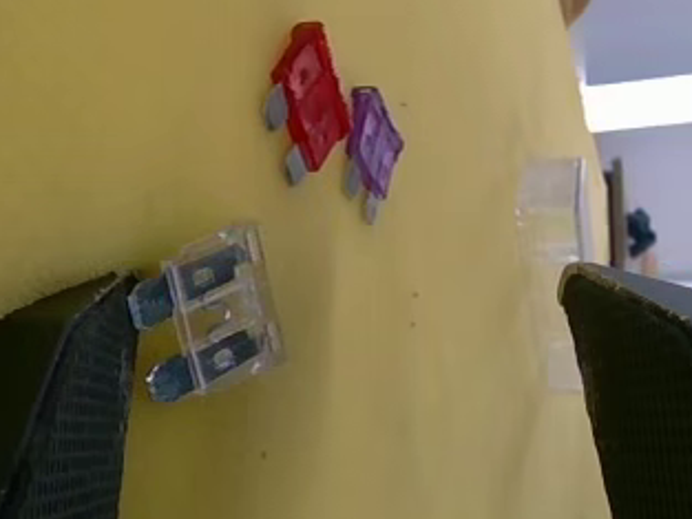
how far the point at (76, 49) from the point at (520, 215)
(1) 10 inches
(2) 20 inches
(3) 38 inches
1
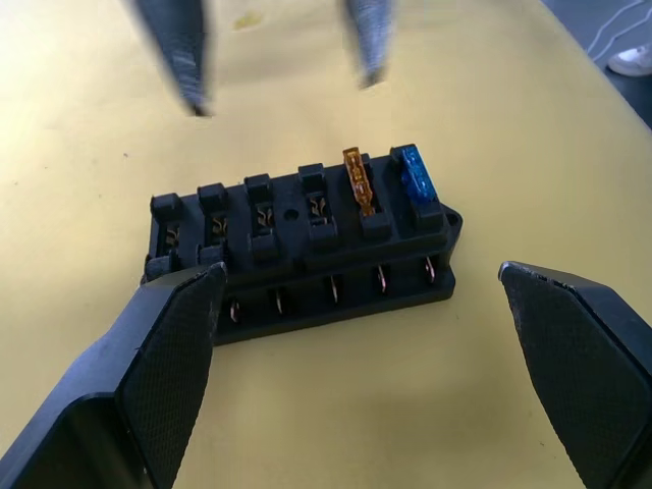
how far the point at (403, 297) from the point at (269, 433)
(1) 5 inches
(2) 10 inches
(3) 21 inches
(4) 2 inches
4
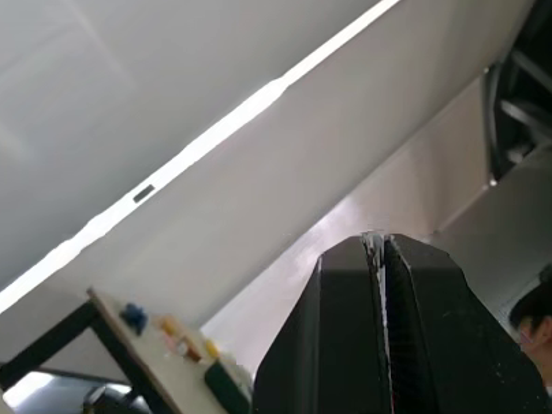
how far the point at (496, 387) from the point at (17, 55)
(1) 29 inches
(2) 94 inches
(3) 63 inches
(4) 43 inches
4
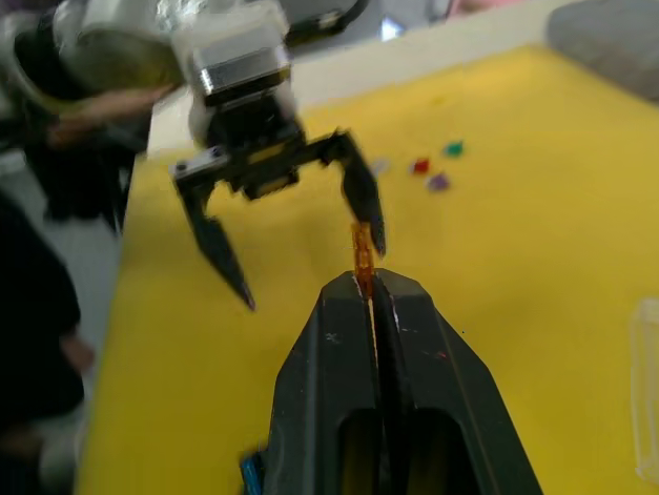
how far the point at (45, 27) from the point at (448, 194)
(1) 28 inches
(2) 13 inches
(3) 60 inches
2
